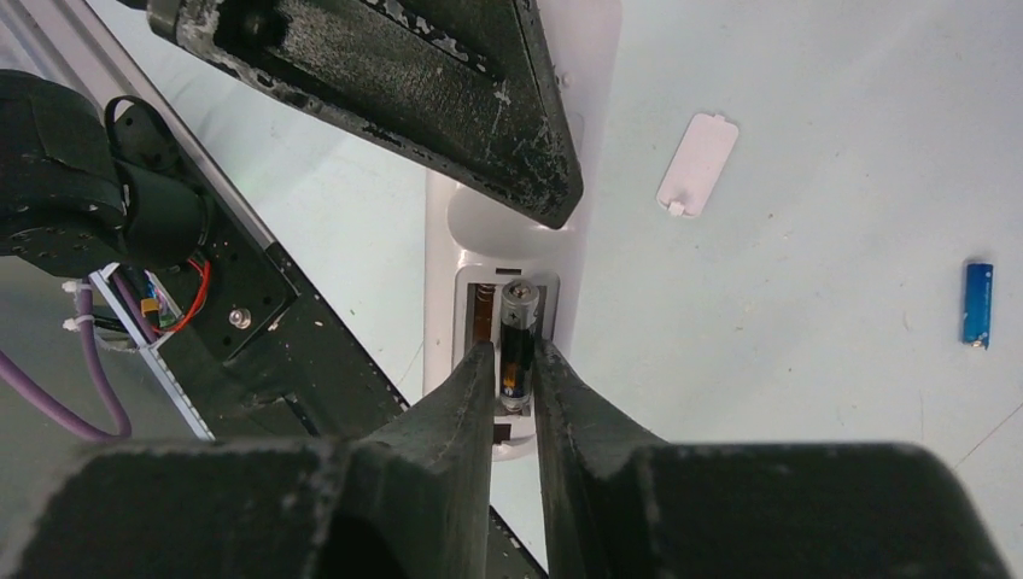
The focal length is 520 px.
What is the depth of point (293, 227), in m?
0.355
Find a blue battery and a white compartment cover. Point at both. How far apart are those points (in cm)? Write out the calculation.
Blue battery: at (977, 305), depth ≈ 26.5 cm
White compartment cover: at (697, 163), depth ≈ 30.4 cm
Difference across the image ≈ 15.6 cm
Depth difference = 30.4 − 26.5 = 3.9 cm
Straight-line distance = √(difference across the image² + depth difference²) = √(15.6² + 3.9²) = 16.1 cm
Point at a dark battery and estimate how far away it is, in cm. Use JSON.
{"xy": [519, 332], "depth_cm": 14.2}
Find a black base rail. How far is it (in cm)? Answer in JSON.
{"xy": [278, 327], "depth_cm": 34.9}
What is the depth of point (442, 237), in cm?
13.5
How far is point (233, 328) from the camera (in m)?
0.348
